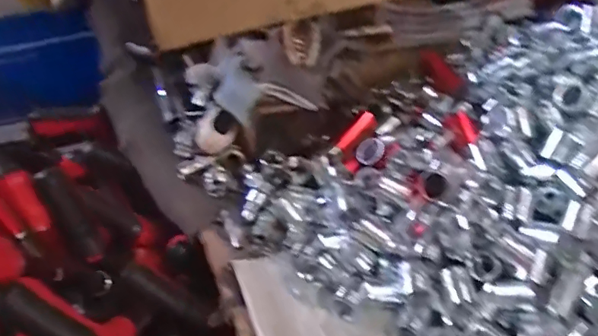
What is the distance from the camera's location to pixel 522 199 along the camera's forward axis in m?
0.51

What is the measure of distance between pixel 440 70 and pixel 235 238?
0.33m

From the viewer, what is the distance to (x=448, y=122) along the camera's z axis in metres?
0.61

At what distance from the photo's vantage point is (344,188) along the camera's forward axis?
562 millimetres

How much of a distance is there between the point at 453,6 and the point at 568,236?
414 mm

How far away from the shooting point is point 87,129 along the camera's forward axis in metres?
0.80

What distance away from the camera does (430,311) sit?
49.0 centimetres

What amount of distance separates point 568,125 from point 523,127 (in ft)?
0.16

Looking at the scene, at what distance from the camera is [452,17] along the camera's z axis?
0.80 meters

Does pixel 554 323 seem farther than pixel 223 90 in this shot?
No

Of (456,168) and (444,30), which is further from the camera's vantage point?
(444,30)

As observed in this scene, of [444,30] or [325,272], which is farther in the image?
[444,30]

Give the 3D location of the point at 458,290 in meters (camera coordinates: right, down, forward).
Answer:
(0.149, 0.114, 0.489)

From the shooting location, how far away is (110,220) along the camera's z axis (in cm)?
69.0

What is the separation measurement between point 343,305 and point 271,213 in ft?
0.45

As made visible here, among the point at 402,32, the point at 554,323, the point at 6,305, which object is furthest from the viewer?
the point at 402,32

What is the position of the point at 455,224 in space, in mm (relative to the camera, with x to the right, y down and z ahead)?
(151, 55, 504)

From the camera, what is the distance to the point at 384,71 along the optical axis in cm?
68.8

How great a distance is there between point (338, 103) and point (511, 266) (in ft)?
0.89

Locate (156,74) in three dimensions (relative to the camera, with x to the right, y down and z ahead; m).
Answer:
(-0.216, -0.141, 0.789)

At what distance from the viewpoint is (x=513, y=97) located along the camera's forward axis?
1.953ft

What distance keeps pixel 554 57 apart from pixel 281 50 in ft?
1.02

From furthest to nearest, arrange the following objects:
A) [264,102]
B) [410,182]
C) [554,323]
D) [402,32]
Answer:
[402,32]
[264,102]
[410,182]
[554,323]
